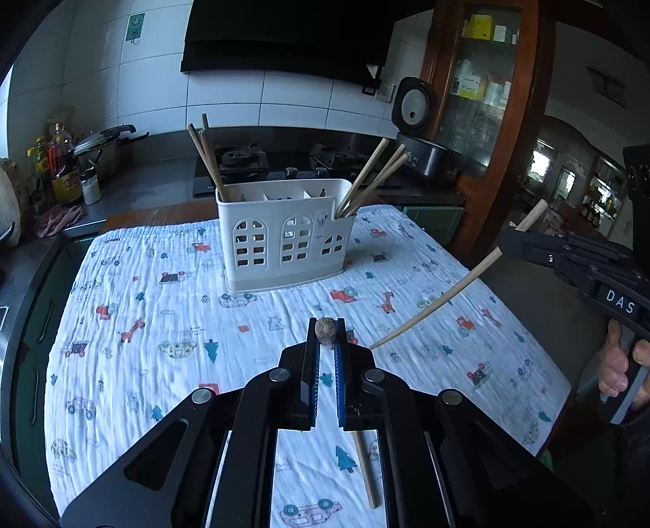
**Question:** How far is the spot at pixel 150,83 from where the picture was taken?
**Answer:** About 24.4 inches

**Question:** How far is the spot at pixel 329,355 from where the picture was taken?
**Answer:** About 11.4 inches

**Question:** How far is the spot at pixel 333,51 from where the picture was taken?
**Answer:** About 30.8 inches

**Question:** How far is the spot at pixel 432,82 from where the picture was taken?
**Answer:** About 40.6 inches

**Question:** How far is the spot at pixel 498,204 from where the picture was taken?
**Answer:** About 38.0 inches

